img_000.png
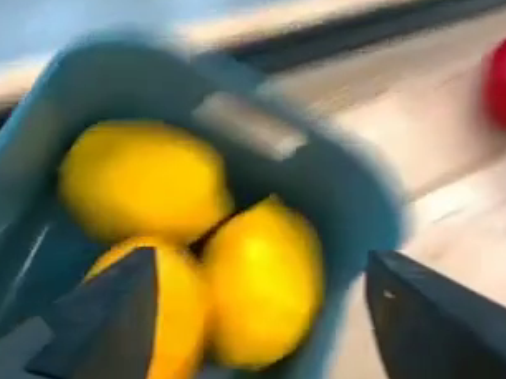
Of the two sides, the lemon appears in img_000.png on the left.
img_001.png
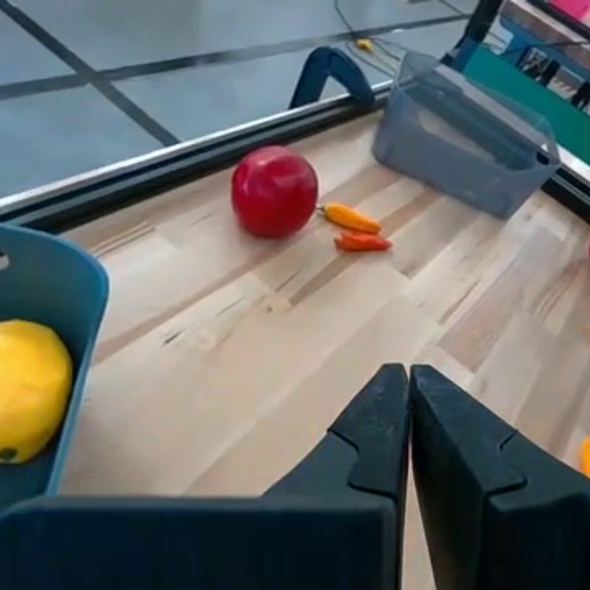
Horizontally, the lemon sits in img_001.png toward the left.
